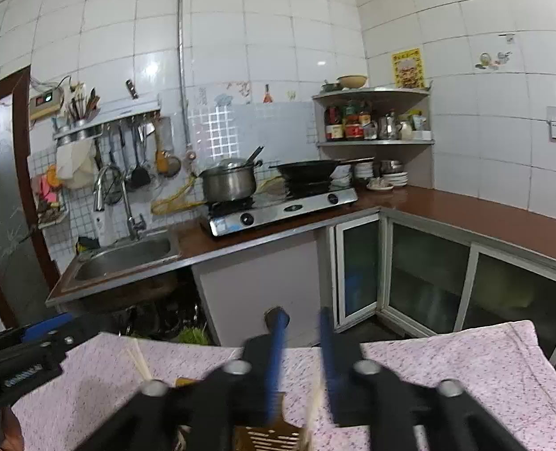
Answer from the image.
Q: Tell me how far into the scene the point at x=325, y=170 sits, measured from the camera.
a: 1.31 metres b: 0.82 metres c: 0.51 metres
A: a
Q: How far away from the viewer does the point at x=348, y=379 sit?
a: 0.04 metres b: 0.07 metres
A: b
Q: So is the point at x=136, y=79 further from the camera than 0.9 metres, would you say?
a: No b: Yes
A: b
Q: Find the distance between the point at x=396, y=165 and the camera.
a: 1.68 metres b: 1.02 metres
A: a
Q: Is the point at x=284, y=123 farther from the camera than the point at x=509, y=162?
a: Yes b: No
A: a
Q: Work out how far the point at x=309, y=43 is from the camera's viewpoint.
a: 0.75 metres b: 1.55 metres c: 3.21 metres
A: b
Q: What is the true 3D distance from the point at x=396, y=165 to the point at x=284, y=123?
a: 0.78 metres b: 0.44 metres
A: a
